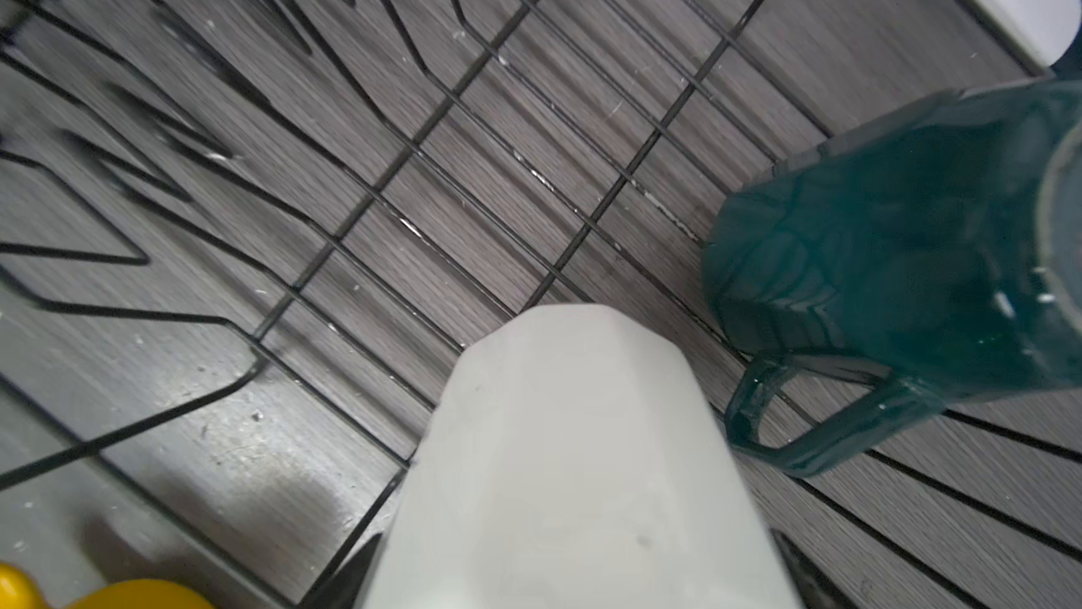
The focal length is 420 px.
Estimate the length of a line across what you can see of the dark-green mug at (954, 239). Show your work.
True span ≈ 7.1 cm
Endpoints: (915, 103), (1000, 397)
Span in the image = √((1000 - 915)² + (397 - 103)²) = 306 px
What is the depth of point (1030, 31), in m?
0.251
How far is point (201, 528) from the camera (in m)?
0.195
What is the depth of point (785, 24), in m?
0.217
